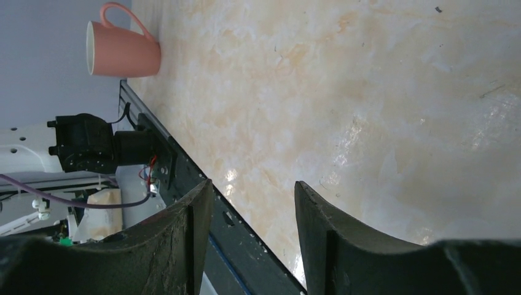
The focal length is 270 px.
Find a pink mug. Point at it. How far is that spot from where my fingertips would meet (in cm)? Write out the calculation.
Where the fingertips would meet: at (253, 186), depth ≈ 14.9 cm
Pink mug: at (123, 51), depth ≈ 41.6 cm
Ahead = object depth - fingertip depth = 41.6 - 14.9 = 26.7 cm
Right of the fingertips ≈ -21.2 cm
Down from the fingertips ≈ -17.4 cm
Straight-line distance = √(ahead² + right² + down²) = √(26.7² + (-21.2)² + (-17.4)²) = 38.3 cm
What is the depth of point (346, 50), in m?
0.18
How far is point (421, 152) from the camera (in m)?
0.15
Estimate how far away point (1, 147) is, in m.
0.35
